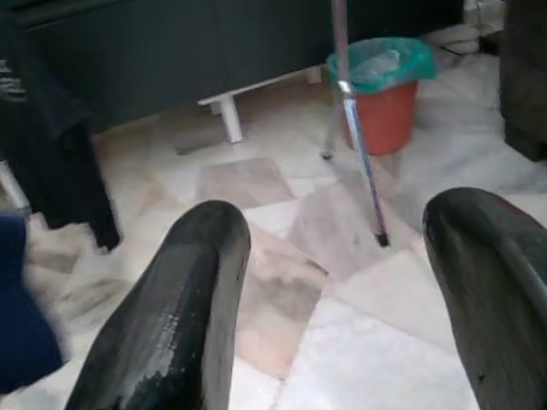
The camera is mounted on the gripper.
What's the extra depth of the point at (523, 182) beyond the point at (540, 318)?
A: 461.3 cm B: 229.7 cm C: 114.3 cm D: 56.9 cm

C

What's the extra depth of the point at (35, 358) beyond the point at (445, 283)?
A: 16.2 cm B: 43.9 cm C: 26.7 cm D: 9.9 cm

C

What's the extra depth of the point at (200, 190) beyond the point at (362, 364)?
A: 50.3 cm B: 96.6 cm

A

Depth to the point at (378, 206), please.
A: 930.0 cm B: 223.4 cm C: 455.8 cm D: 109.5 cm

D

